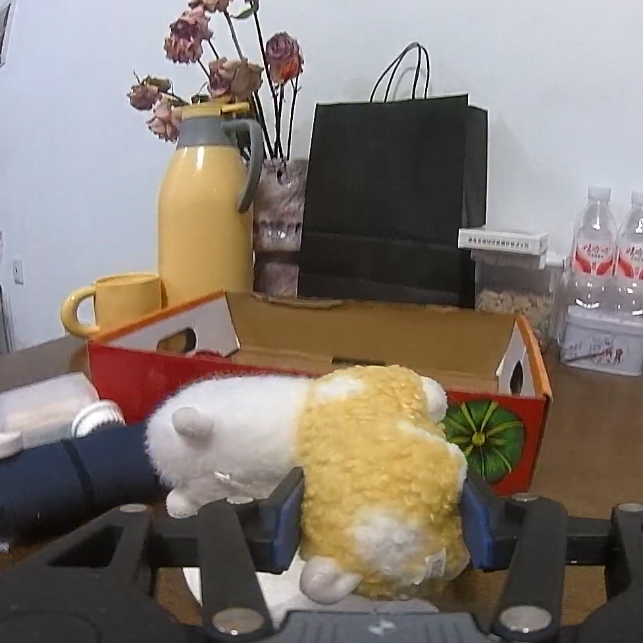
<question>Of the bag at column 398, row 174 and the dark blue roll, which has the smaller depth?</question>
<answer>The dark blue roll.</answer>
<question>Is the yellow-white plush hamster's width bigger than 80 mm? Write 1 for yes and 0 for no.</question>
<answer>0</answer>
